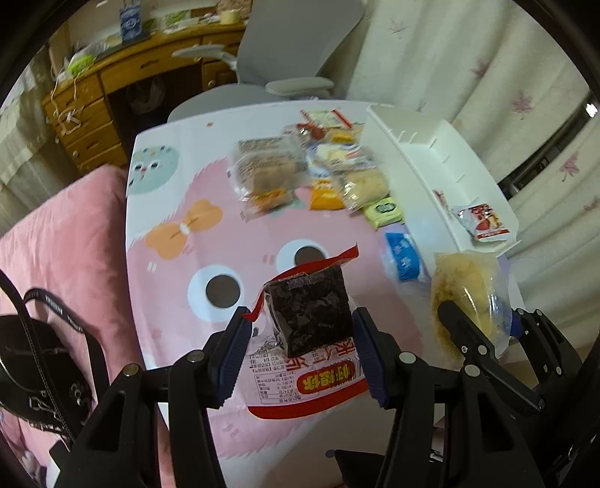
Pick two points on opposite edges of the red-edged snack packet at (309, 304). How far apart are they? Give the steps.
Real span ~ 4.2 cm
Opposite edges: (295, 266), (324, 344)
Apparent span = sqrt((324 - 295)**2 + (344 - 266)**2) = 83 px
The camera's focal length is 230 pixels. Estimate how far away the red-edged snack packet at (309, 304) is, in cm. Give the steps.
Distance = focal length * real span / apparent span = 230 * 4.2 / 83 = 11.6 cm
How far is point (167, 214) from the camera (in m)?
0.29
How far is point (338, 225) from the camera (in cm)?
32.7
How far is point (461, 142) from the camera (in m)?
0.38
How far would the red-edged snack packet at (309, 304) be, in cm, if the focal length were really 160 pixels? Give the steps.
Distance = focal length * real span / apparent span = 160 * 4.2 / 83 = 8.1 cm
